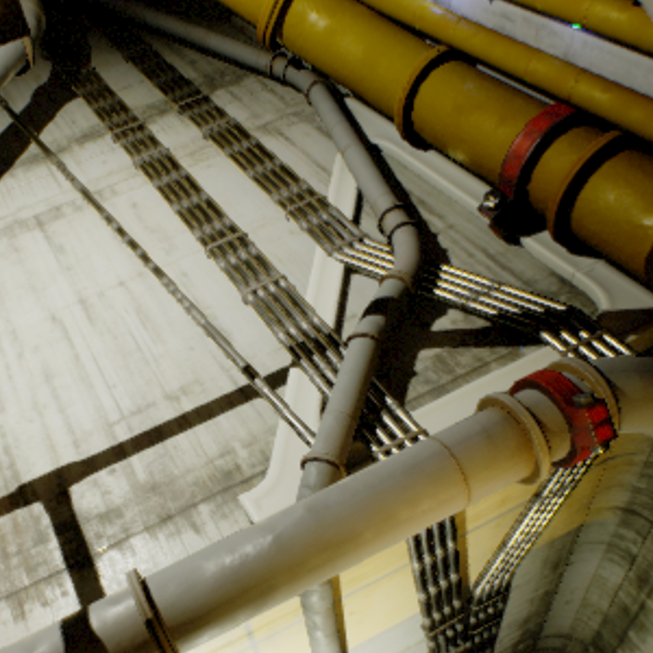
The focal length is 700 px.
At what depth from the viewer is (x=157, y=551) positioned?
14.8ft

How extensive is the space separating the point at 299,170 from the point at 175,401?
347 centimetres

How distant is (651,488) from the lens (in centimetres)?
665

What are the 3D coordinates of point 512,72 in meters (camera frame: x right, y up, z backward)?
(1.50, 2.04, -6.54)

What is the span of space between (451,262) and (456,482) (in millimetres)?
2837

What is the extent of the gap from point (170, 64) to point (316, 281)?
17.9ft

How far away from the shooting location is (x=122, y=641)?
3491 millimetres

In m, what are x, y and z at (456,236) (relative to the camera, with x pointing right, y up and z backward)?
(1.15, 0.77, -6.90)

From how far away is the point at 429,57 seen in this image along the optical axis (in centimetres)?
731

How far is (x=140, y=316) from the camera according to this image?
6.43 meters

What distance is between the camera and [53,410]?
5609 mm

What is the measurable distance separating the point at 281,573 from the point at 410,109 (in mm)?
5124

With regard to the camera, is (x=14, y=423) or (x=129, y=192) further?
(x=129, y=192)

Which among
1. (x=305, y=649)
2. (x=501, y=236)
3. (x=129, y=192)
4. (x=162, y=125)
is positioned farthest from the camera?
(x=162, y=125)

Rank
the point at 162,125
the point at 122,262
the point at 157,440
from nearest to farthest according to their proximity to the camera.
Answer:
the point at 157,440
the point at 122,262
the point at 162,125

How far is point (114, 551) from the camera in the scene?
14.9 feet

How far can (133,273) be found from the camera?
6.95 metres

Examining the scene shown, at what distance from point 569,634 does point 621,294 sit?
5162 millimetres

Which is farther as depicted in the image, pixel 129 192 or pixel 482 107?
pixel 129 192

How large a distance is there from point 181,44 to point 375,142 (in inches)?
180

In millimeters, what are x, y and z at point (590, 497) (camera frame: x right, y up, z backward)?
(2477, -1664, -6803)

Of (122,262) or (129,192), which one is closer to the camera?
(122,262)

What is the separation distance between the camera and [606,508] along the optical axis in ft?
23.0
